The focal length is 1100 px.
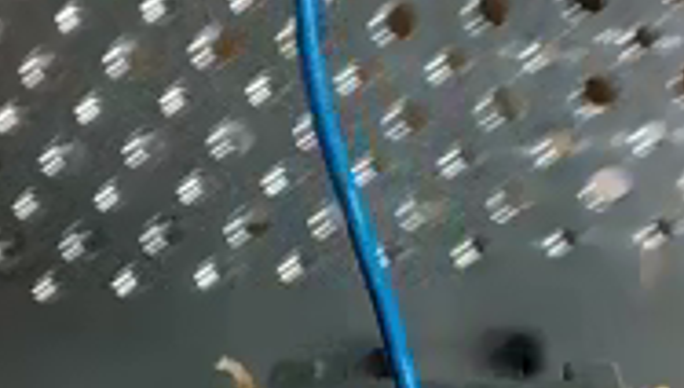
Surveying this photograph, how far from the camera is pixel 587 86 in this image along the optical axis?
0.743 ft

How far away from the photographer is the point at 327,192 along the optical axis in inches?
9.54

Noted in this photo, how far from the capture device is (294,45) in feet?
0.787

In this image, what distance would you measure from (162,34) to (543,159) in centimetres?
8.7

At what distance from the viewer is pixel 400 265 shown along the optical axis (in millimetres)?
241

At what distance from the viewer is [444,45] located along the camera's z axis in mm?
232

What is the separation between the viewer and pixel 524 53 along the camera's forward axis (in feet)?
0.750

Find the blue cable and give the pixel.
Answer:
[338,155]

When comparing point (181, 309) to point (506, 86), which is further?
point (181, 309)

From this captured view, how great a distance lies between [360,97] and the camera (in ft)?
0.780

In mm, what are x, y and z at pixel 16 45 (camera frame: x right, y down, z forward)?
(-72, -32, 255)

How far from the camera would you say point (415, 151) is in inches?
9.31

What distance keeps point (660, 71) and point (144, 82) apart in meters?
0.111

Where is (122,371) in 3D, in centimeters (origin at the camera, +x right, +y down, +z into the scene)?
(-5.1, 4.2, 26.0)

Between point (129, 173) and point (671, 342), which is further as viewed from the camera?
point (129, 173)

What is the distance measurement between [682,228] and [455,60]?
0.059 metres

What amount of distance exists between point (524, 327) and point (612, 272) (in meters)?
0.022
